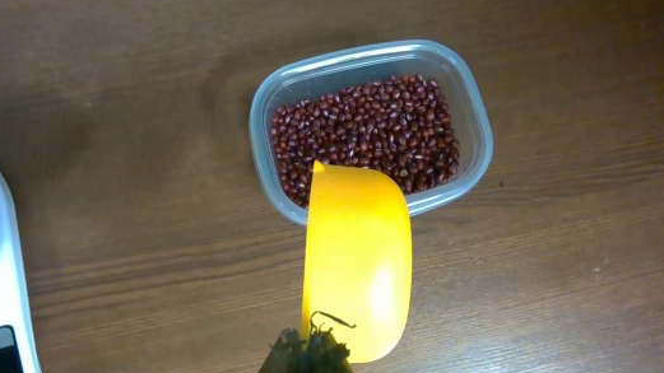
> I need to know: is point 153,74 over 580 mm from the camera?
no
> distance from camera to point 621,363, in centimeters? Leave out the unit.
34.1
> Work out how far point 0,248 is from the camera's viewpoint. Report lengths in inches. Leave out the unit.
11.4
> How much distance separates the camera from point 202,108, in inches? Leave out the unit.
13.9
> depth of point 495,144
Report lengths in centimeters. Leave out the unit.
37.1
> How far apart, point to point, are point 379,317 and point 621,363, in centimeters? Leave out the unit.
34.4
